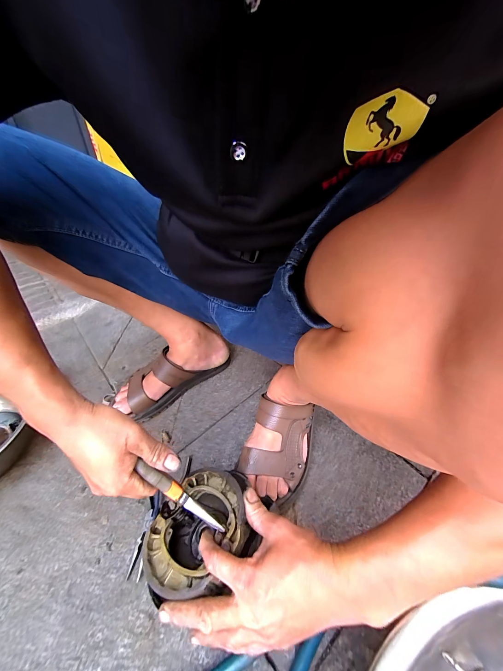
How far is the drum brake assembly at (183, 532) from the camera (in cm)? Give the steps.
Endpoints: (200, 469), (200, 598)
Real span ≈ 15.7 cm
Span in pixels = 598 - 469 = 129 px
Focal length ≈ 260 px
Distance = focal length * real span / span in pixels = 260 * 15.7 / 129 = 31.6 cm
